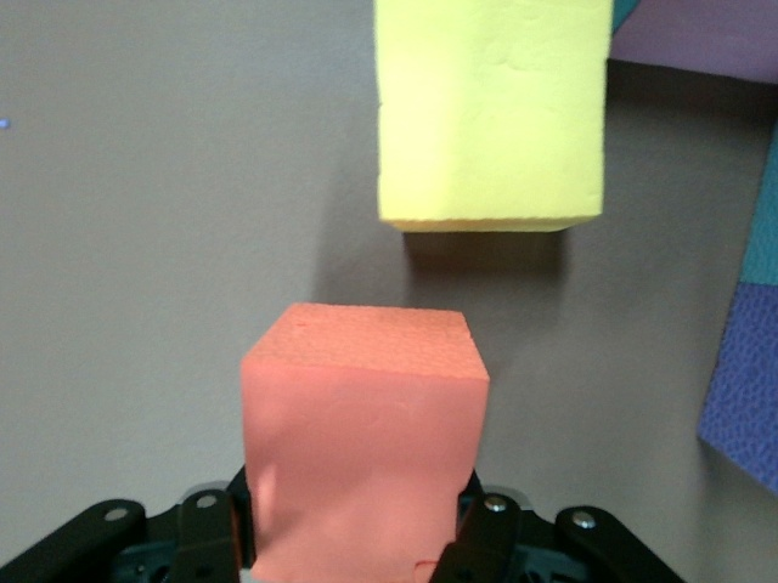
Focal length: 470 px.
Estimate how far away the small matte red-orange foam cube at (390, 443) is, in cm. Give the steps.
True size ≈ 5.6 cm
Edges: (244, 443), (478, 443)
Apparent size = 478 − 244 = 234 px
Depth = focal length × true size / apparent size = 470 × 5.6 / 234 = 11.2 cm
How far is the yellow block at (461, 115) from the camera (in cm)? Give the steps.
True size ≈ 5.7 cm
Edges: (379, 115), (603, 115)
Apparent size = 603 − 379 = 224 px
Depth = focal length × true size / apparent size = 470 × 5.7 / 224 = 12.0 cm
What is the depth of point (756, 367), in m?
0.152
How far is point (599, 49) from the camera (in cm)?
11.6
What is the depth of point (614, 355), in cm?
18.0
